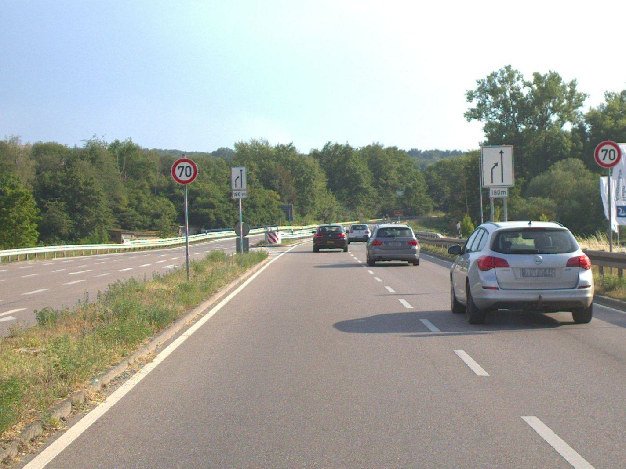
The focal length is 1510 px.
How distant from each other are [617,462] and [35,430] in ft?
12.9

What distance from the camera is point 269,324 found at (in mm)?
22749

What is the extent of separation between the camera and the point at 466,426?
11.2 metres

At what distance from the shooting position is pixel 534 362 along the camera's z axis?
16194mm

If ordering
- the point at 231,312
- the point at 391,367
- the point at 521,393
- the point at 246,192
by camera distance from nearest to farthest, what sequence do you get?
the point at 521,393 < the point at 391,367 < the point at 231,312 < the point at 246,192

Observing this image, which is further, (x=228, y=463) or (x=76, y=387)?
(x=76, y=387)

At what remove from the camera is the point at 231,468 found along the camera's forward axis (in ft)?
31.0

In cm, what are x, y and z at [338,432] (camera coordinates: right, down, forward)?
(19, 144, 1100)

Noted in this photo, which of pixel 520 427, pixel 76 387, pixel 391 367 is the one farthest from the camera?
pixel 391 367

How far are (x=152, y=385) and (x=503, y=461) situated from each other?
5.34 meters

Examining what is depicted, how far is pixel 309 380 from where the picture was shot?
1457cm

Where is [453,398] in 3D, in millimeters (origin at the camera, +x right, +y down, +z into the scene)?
(1214, 1412, 13035)

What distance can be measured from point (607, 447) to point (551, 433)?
650mm

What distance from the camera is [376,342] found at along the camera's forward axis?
62.7 ft

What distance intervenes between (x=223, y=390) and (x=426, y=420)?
9.15 feet

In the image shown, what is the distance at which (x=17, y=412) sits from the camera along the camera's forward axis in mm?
9960

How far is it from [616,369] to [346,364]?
2.85 metres

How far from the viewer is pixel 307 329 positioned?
2150 centimetres

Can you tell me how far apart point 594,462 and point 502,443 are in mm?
944

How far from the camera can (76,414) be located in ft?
37.6

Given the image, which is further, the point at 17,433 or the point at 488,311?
the point at 488,311

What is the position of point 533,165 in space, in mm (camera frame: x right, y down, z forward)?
(8620, -2668, 58648)
